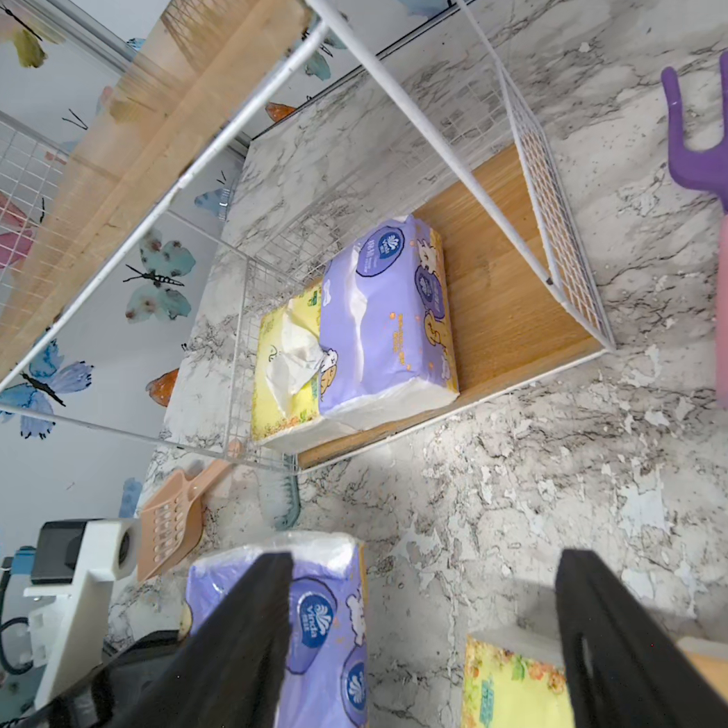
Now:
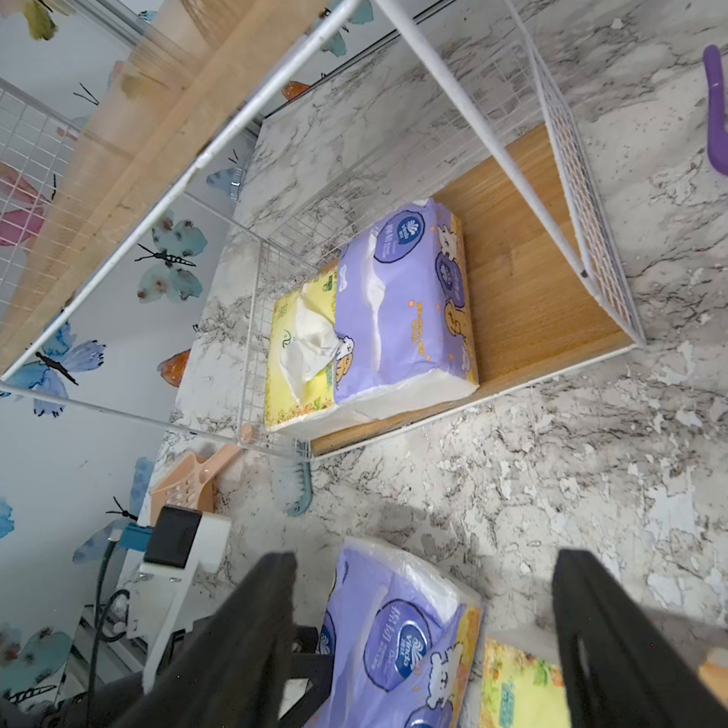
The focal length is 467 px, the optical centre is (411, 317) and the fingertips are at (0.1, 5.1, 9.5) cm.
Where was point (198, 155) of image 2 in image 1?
[180, 177]
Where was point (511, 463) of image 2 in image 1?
[492, 468]
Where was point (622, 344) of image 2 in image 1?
[593, 350]
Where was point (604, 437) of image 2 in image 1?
[578, 439]
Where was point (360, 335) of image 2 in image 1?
[343, 347]
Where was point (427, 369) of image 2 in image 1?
[408, 378]
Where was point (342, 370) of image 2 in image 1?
[327, 382]
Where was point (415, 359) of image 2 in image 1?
[396, 369]
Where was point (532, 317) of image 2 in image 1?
[509, 325]
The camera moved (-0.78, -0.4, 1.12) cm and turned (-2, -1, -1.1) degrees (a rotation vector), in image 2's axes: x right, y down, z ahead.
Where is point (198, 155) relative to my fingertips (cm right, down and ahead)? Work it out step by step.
Same point in image 1: (180, 177)
Lens distortion: small
Without the rotation = (180, 177) rotated by (2, 1, 1.1) degrees = (190, 156)
Parallax in x = 190 - 198 = -8 px, too small to triangulate
Estimated depth ≈ 15.0 cm
Right of the camera ≈ -6.9 cm
Down from the camera ≈ -4.9 cm
Offset = (right, down, depth) - fingertips = (-6.9, -4.9, 15.0) - (0.1, 5.1, 9.5) = (-7.0, -10.0, 5.5) cm
Between the fingers? no
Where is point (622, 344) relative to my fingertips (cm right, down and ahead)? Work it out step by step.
Same point in image 1: (593, 350)
Lens distortion: small
Without the rotation = (593, 350) rotated by (2, 1, 1.1) degrees = (602, 337)
Parallax in x = 602 - 622 = -20 px
Pixels from centre = 602 - 411 = 191 px
Depth = (focal length · move right - pixels from centre · move ahead) / parallax = (467 · (-0.78) - 191 · 1.12) / (-20) = (-364.26 - 213.92) / (-20) = -578.18 / (-20) = 28.9 cm
Right of the camera = (x - centre x) · depth / focal length = (622 - 411) · 28.9 / 467 = 13.1 cm
Down from the camera = (y - centre y) · depth / focal length = (344 - 317) · 28.9 / 467 = 1.7 cm
Offset = (right, down, depth) - fingertips = (13.1, 1.7, 28.9) - (0.1, 5.1, 9.5) = (13.0, -3.4, 19.4) cm
Between the fingers? no
